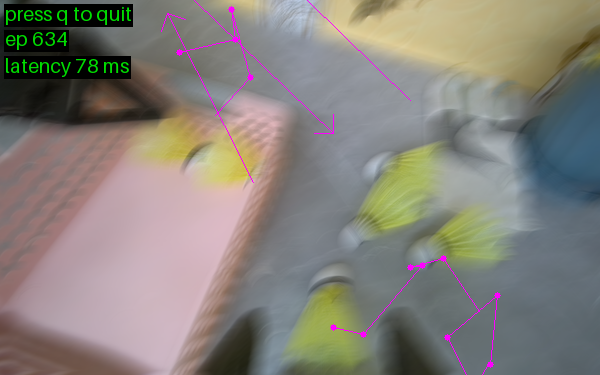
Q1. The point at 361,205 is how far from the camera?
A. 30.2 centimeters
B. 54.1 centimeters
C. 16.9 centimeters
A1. A

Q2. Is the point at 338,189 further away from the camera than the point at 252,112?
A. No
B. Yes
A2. B

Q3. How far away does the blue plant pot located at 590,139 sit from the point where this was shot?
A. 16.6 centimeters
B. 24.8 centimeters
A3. B

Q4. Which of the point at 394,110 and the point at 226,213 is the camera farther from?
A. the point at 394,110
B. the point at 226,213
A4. A

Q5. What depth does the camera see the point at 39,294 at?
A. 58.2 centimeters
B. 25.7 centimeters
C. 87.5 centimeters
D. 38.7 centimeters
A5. B

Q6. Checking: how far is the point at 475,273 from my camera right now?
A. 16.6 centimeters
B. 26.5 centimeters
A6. B

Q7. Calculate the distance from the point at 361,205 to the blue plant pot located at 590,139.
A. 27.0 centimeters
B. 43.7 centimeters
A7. A

